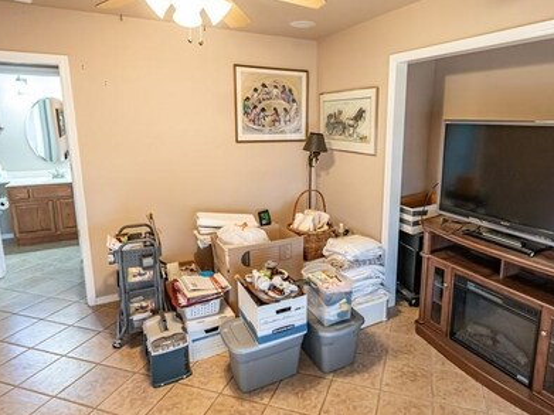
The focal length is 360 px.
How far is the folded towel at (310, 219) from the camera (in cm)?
325.8
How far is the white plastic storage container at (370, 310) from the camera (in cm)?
287.4
